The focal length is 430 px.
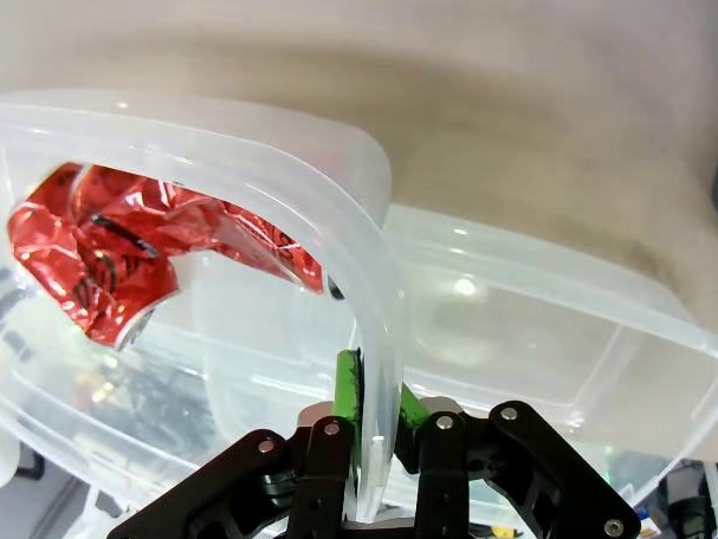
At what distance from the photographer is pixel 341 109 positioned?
0.252 meters

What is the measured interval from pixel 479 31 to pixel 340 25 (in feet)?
0.265

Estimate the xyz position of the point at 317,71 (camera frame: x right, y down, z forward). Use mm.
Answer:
(-25, -121, 243)

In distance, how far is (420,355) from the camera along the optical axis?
34.0 cm

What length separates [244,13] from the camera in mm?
232

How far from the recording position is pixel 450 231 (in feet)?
0.897

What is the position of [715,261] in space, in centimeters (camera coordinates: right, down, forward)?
(25.4, -0.7, 23.0)

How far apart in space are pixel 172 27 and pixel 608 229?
1.063 ft

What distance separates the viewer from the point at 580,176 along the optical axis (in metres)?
0.235

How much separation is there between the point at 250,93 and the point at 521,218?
0.192 meters

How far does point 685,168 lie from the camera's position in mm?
209

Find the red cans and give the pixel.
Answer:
(120,259)

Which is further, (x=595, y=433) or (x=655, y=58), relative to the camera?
(x=595, y=433)

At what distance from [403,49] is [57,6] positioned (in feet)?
0.984

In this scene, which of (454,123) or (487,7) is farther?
(454,123)

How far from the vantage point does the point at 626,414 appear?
12.57 inches

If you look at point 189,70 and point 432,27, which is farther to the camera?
point 189,70

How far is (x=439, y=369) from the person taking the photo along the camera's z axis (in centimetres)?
34.3
